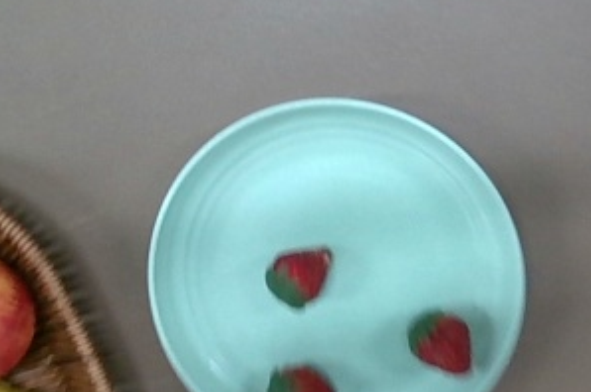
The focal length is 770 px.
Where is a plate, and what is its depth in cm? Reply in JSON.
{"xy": [355, 179], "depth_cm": 40.8}
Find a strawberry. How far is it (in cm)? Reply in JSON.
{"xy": [439, 337], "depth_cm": 40.2}
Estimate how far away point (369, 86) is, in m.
0.40
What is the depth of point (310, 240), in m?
0.42
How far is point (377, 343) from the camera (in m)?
0.43
